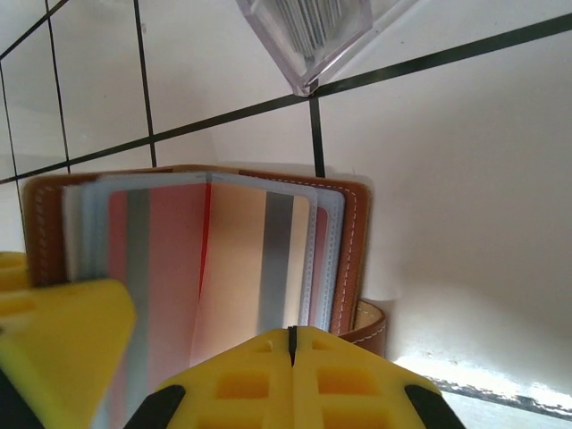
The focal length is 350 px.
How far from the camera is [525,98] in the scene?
0.09 meters

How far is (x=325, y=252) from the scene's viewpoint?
12.4 cm

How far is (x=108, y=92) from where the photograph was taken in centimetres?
20.6

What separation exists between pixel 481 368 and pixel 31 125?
32.9cm

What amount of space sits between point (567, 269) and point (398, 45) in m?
0.08

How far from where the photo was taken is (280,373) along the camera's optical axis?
0.07 meters

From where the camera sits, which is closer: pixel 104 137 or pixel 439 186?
pixel 439 186

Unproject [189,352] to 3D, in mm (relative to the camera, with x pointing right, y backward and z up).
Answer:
(-46, -170, -65)

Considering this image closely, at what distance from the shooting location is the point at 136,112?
0.628 feet

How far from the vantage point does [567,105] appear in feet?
0.28

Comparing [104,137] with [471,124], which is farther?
[104,137]

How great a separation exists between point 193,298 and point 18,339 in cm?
9.1

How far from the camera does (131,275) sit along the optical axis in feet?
0.40

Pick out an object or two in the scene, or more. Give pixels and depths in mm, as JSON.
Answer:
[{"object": "red card", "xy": [174, 258], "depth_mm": 142}, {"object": "small brown leather card holder", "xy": [349, 241], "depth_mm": 120}, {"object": "tan-orange card", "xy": [234, 258], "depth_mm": 150}]

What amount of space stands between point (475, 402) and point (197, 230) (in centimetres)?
11.8

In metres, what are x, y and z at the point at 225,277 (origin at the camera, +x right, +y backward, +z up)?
(-0.026, -0.154, -0.026)

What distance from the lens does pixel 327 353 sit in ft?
0.25

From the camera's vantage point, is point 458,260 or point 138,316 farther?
point 138,316
